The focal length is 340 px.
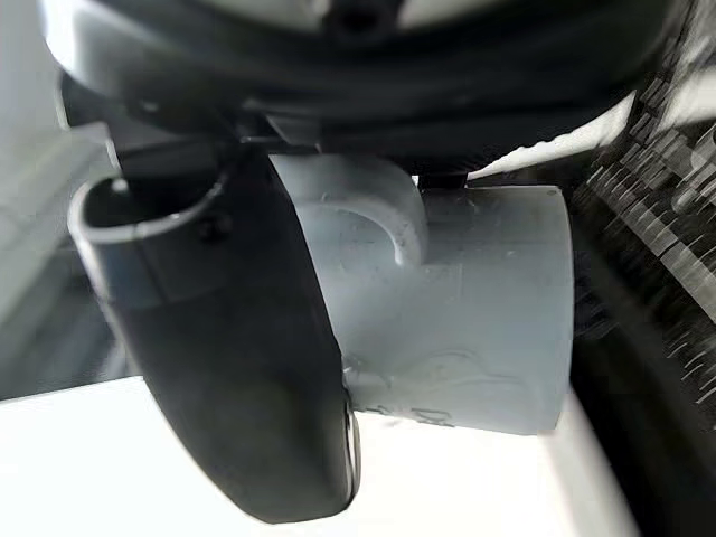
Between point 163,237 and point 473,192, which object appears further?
point 473,192

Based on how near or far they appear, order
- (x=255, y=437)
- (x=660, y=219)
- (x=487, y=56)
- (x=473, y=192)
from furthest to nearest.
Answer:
(x=660, y=219)
(x=473, y=192)
(x=255, y=437)
(x=487, y=56)

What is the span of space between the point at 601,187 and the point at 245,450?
0.658m

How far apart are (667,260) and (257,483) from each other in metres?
0.559

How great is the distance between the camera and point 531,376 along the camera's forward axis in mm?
77

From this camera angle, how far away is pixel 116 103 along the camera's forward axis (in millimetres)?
46

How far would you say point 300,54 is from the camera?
0.041 m

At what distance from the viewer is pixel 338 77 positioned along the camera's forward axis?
0.044 m

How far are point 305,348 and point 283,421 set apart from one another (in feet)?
0.051

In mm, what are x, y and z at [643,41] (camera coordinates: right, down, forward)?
(37, -31, 44)

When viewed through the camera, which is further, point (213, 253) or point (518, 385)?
point (518, 385)

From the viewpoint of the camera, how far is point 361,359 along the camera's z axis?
0.258ft

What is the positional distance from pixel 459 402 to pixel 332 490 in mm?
35

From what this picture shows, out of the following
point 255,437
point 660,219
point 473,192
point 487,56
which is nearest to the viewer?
point 487,56

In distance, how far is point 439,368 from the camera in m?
0.077

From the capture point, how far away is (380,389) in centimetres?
7.8

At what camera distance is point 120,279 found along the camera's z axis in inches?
1.86

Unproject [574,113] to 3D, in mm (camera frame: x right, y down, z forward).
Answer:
(34, -26, 55)

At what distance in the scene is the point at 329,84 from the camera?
1.76 inches

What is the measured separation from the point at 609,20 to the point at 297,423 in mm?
78

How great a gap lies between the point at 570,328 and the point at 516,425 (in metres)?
0.026

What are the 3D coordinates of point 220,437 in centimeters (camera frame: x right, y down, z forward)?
(-2.6, 3.0, 6.2)

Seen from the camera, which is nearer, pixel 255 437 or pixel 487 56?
pixel 487 56
